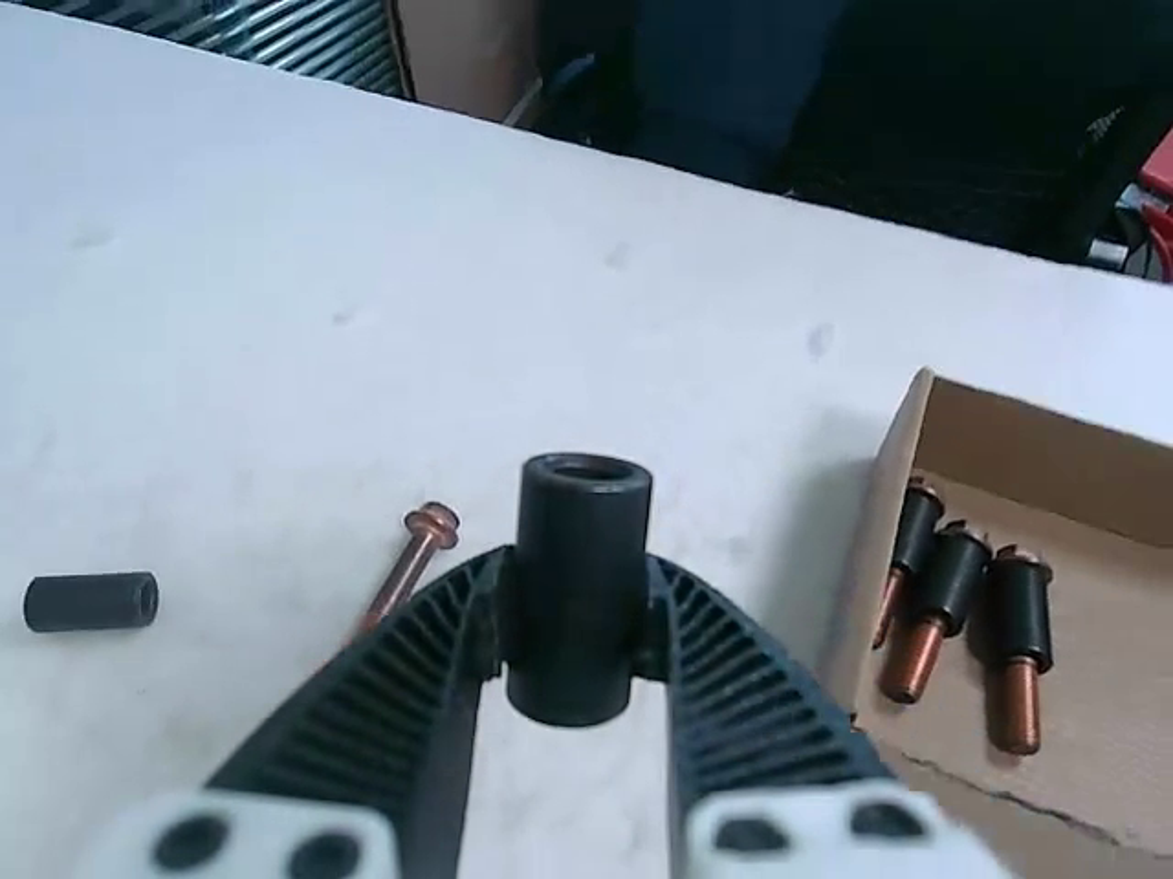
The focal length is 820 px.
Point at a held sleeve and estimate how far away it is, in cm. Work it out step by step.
Pixel: (583, 522)
Edge pixels: (560, 726), (594, 454)
Apparent span = √((594 - 560)² + (726 - 454)²) = 274 px
Real span ≈ 4.2 cm
Depth = focal length · real span / apparent span = 820 · 4.2 / 274 = 12.6 cm
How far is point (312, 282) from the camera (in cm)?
39.4
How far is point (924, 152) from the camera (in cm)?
65.0
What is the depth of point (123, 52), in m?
0.545
